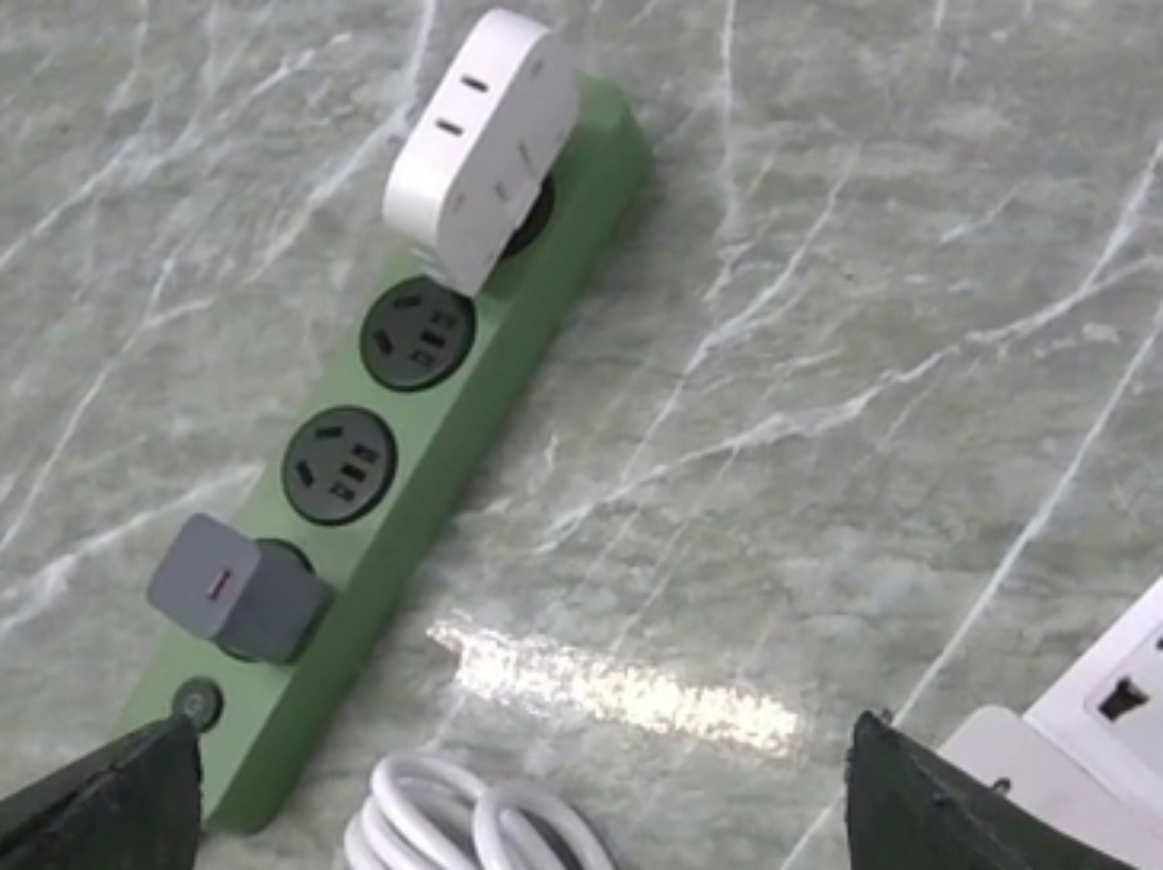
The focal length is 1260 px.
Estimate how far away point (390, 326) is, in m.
0.369
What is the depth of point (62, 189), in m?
0.470
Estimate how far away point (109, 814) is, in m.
0.120
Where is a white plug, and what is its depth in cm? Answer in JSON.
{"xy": [495, 125], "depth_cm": 31.2}
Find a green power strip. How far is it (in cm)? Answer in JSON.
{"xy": [262, 715], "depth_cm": 35.1}
